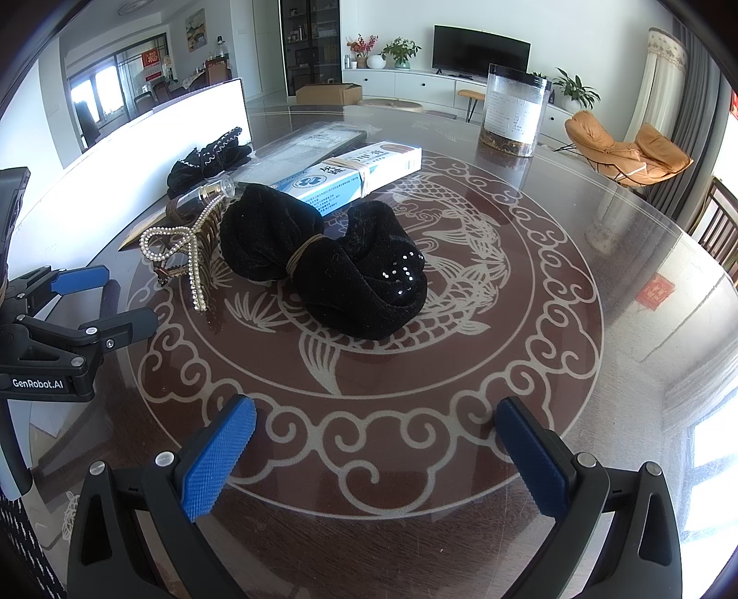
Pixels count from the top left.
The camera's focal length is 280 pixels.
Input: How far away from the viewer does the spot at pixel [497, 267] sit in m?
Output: About 0.164 m
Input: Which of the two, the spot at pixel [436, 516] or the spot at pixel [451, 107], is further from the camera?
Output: The spot at pixel [451, 107]
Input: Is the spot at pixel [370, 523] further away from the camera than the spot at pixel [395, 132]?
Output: No
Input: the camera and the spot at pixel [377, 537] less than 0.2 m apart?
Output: Yes
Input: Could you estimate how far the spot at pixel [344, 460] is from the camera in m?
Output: About 0.101 m
